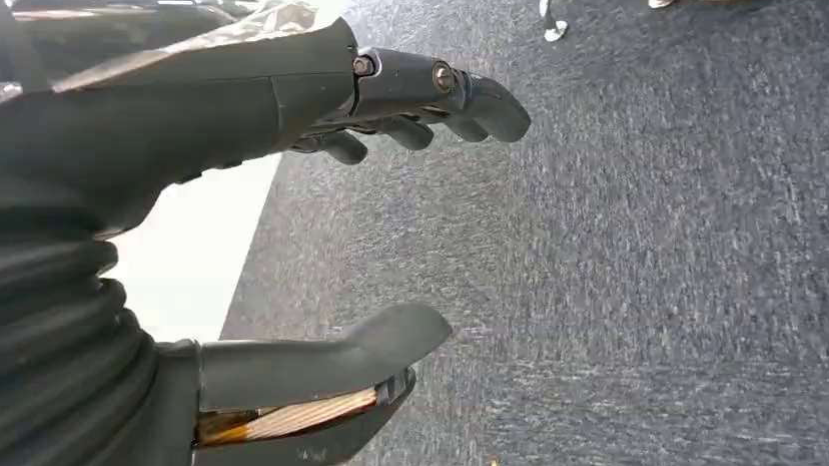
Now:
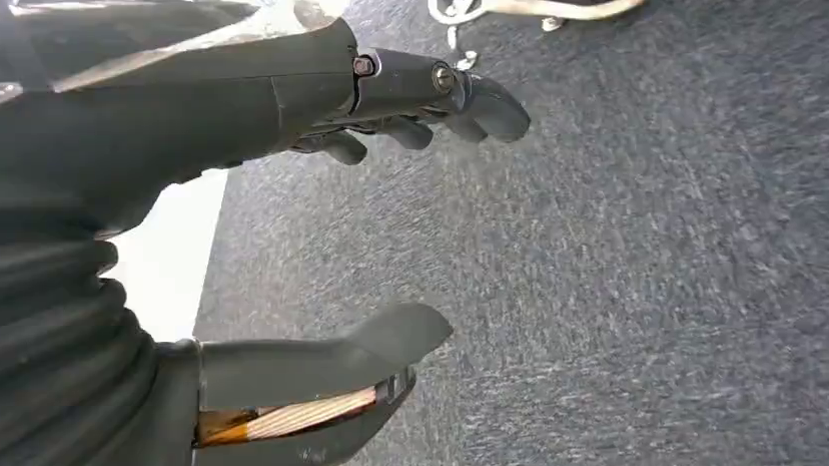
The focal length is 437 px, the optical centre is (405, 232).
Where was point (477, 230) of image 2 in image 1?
[535, 215]
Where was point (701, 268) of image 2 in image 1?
[781, 300]
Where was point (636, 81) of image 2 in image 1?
[748, 78]
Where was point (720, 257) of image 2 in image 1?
[807, 292]
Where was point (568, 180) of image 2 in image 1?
[644, 178]
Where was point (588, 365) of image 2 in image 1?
[629, 376]
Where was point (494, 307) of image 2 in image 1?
[539, 297]
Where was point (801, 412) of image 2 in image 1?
out of view
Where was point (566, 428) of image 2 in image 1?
[593, 434]
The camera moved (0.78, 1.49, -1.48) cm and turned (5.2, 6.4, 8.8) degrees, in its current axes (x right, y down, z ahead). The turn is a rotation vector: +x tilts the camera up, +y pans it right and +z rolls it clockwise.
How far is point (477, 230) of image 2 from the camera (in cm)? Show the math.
Same point in image 1: (535, 215)
Lens distortion: small
Corrected for the turn = (535, 215) rotated by (-5.2, -6.4, -8.8) degrees = (482, 239)
Parallax in y = 239 − 230 = 9 px, too small to triangulate
Depth by eye ≈ 74.7 cm
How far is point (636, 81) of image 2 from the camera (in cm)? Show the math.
Same point in image 1: (748, 78)
Lens distortion: small
Corrected for the turn = (748, 78) rotated by (-5.2, -6.4, -8.8) degrees = (645, 89)
Parallax in x = 645 − 636 = 9 px, too small to triangulate
Depth by eye ≈ 65.0 cm
